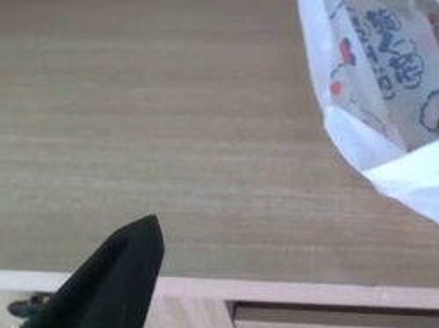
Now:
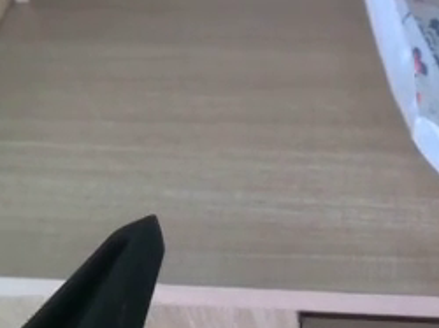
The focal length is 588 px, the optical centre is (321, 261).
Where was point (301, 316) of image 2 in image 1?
[232, 306]
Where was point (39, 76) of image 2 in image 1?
out of view
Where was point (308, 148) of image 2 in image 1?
[238, 139]
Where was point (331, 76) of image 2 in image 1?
[267, 68]
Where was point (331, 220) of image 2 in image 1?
[255, 209]
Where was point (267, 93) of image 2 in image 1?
[203, 85]
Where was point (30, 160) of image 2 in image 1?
out of view
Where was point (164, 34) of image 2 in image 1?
[105, 27]
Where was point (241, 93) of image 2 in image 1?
[176, 86]
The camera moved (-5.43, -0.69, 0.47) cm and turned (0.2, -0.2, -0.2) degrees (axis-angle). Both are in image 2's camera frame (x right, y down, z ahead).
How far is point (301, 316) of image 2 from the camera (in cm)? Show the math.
In image 1: (232, 306)
Lens distortion: small
Without the rotation = (232, 306) rotated by (-0.2, 0.2, 0.2) degrees = (234, 308)
Disparity in x = 234 − 301 = -67 px
Pixels from centre = 234 − 321 = -87 px
Depth = (focal length × move right − pixels from centre × move ahead) / disparity = (588 × (-5.43) − (-87) × 0.47) / (-67) = (-3192.84 − (-40.89)) / (-67) = -3151.95 / (-67) = 47.0 cm
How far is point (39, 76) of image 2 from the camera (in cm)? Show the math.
In image 1: out of view, so can't triangulate
Estimated depth ≈ 51.6 cm
